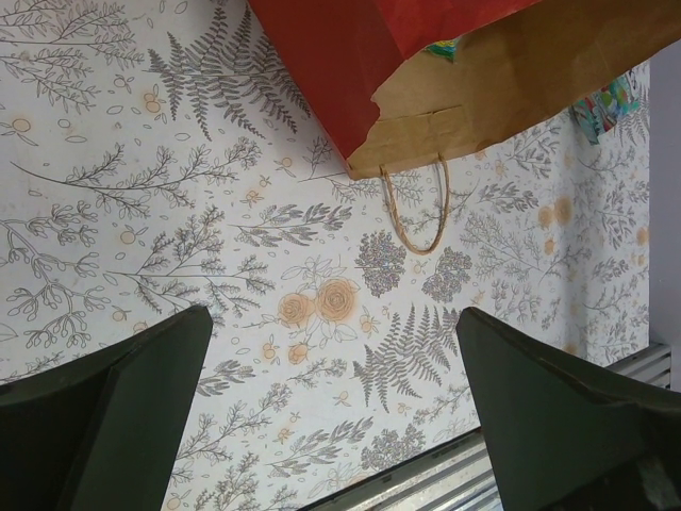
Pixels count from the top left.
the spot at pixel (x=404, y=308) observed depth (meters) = 0.416
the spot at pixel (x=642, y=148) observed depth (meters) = 0.650
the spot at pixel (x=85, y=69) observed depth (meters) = 0.267
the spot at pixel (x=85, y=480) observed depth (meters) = 0.077
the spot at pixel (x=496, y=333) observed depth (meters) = 0.115
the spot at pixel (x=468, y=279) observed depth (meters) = 0.460
